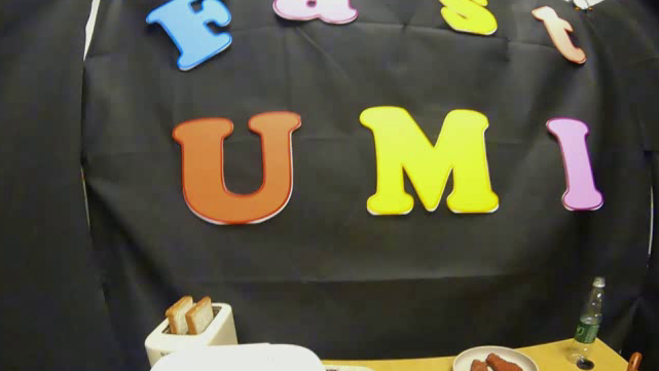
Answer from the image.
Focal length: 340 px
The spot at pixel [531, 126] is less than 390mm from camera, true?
no
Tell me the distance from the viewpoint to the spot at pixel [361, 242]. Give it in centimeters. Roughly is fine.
81cm
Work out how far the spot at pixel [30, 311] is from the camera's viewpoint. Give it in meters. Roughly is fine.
0.46m
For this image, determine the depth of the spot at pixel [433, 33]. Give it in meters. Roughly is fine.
0.87m
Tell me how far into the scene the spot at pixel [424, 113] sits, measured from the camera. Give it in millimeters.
853mm
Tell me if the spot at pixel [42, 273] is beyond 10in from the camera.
yes
